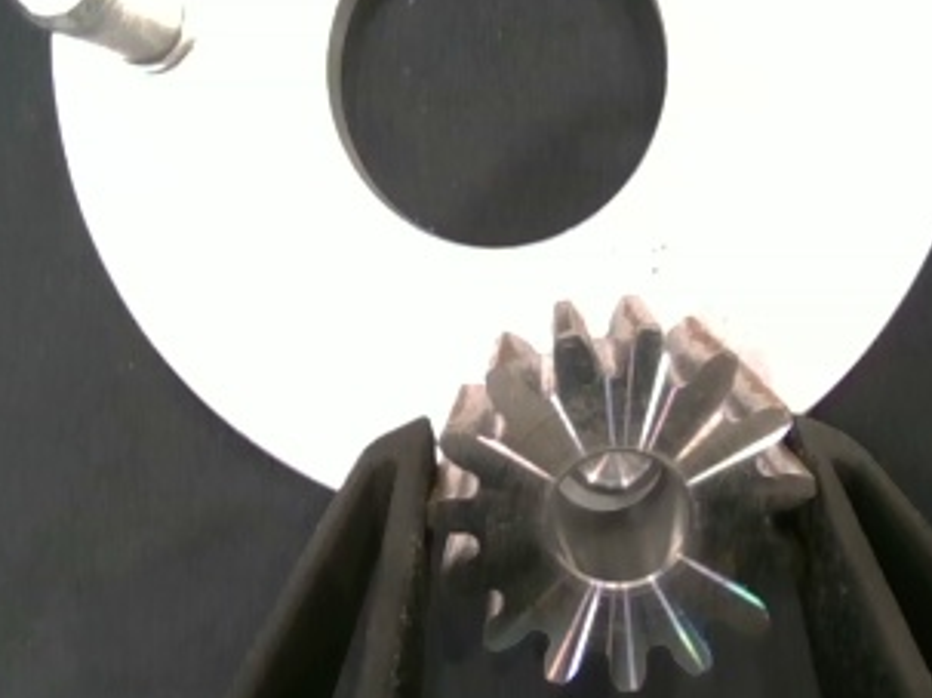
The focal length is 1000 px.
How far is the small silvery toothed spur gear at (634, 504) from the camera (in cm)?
11.1
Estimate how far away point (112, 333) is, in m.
0.171
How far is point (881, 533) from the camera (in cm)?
10.2
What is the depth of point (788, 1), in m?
0.139
